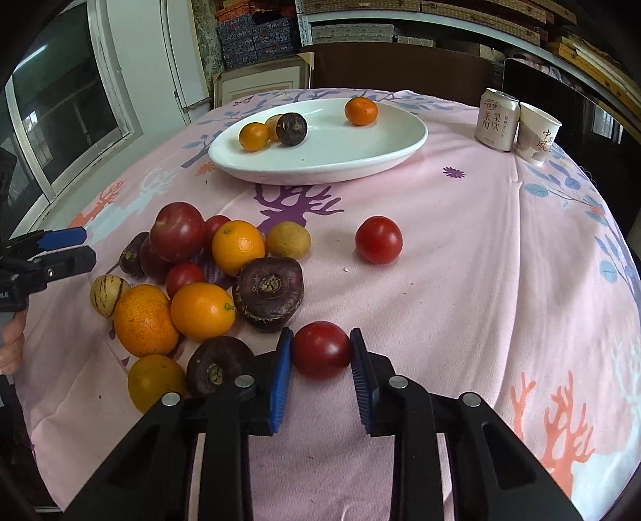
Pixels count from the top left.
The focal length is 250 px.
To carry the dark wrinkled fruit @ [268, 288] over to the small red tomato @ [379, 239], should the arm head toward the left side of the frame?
No

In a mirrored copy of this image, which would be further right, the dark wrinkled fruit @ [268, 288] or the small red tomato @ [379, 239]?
The dark wrinkled fruit

